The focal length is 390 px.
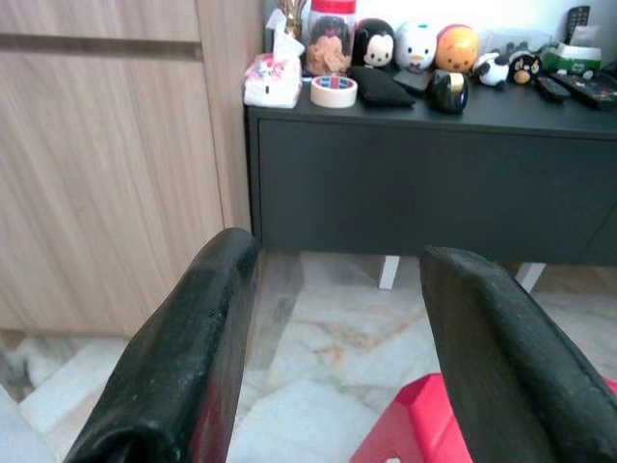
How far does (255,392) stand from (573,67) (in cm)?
108.9

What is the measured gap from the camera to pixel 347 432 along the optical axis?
2.642 feet

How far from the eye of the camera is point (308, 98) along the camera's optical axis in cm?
75.4

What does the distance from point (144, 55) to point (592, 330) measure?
3.994 feet

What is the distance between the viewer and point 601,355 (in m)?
0.982

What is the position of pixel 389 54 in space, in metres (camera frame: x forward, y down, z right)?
(0.917, -0.418, 0.191)

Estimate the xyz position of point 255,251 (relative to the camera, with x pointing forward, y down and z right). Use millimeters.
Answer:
(99, 5, -13)

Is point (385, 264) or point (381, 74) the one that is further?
point (385, 264)

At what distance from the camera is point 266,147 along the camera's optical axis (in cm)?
74.4

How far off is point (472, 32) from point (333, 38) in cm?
35.0

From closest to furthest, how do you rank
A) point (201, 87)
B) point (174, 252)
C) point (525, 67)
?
point (201, 87) → point (174, 252) → point (525, 67)

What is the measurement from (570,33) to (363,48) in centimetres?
52.4

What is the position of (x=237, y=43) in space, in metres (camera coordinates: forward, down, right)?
(0.622, -0.300, -0.114)

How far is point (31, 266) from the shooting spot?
0.732 metres

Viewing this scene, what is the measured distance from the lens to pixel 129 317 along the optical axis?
32.56 inches

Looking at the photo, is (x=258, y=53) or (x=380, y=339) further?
(x=380, y=339)

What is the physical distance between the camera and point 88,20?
18.08 inches

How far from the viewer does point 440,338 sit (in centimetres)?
9.3

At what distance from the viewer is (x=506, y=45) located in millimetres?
997

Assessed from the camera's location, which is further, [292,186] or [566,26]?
[566,26]

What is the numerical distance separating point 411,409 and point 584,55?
0.995 meters

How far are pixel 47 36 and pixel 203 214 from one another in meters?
0.307

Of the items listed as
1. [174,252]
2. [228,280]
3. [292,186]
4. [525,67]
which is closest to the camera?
[228,280]
